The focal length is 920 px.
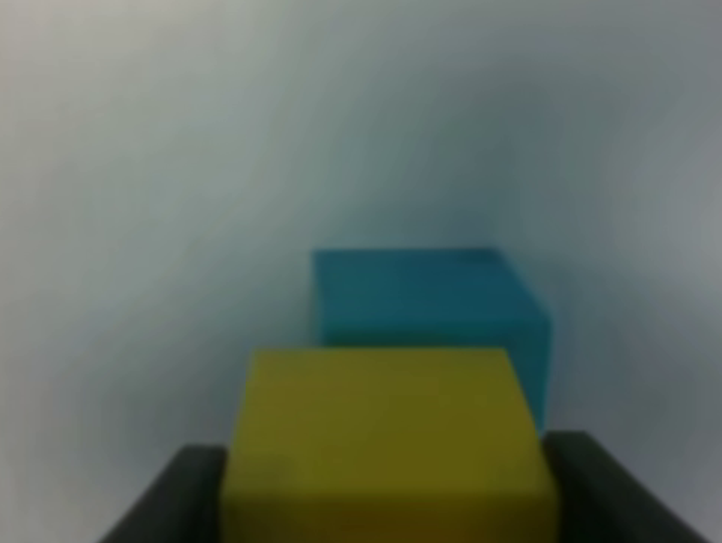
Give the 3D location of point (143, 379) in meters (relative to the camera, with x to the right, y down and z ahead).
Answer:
(-0.045, 0.023, 0.192)

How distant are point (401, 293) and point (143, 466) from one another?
0.071m

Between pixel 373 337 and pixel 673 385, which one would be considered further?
pixel 673 385

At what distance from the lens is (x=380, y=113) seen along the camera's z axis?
182 millimetres

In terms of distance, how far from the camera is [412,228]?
7.48 inches

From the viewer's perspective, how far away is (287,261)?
0.189 m

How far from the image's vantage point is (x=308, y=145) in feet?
0.597

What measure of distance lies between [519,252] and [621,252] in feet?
0.073

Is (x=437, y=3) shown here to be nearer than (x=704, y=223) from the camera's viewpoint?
Yes

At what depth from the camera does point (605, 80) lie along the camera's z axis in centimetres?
18.6

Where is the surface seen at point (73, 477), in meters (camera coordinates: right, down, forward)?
(-0.061, 0.044, 0.196)

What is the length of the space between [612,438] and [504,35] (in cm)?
9.4

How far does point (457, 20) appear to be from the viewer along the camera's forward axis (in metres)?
0.179

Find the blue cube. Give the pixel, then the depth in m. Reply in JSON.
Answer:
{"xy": [425, 297], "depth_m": 0.170}

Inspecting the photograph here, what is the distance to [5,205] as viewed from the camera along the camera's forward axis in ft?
0.584

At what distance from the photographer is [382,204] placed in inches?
7.38

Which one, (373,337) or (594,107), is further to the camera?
(594,107)

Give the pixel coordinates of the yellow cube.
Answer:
(380, 478)

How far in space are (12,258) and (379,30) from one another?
3.33 inches
